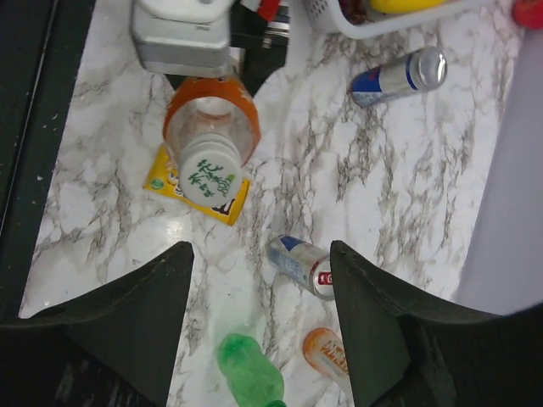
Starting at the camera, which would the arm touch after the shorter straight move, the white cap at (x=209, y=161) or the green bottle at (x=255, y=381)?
the white cap
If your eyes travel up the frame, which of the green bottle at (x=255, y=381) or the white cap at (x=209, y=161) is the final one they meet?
the white cap
